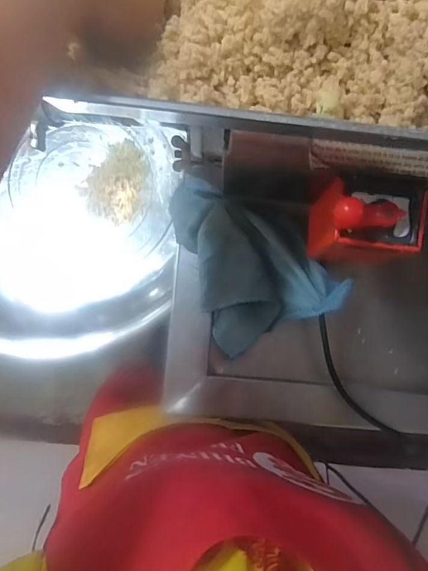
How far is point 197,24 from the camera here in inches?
10.17

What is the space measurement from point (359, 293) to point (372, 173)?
42.1 centimetres

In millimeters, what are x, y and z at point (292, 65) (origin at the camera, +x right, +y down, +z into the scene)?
(48, -134, 260)

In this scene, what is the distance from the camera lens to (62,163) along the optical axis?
34.29 inches

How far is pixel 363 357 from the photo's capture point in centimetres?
74.3

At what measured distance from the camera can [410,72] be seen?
24.6 cm

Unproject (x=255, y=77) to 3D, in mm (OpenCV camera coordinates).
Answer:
(27, -131, 269)

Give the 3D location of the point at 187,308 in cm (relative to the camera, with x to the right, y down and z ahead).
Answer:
(-3.2, 2.9, 50.5)

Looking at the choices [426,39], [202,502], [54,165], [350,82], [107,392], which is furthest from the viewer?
[54,165]

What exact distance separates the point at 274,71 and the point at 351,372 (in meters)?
0.616

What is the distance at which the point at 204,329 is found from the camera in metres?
0.501

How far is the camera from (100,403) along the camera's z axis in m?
0.723

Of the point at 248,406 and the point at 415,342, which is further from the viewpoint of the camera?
the point at 415,342

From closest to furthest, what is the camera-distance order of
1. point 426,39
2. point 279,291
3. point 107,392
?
point 426,39 < point 279,291 < point 107,392

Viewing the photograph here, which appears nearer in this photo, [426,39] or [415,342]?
[426,39]

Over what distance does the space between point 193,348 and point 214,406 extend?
75 millimetres

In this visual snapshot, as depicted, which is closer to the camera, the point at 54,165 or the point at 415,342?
the point at 415,342

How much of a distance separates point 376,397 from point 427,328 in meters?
0.159

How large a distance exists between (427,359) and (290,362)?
26.4 centimetres

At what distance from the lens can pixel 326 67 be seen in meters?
0.260

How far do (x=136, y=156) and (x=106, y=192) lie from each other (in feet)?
0.346

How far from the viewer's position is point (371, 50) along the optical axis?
25.2cm

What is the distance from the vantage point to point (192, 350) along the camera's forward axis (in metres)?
0.502
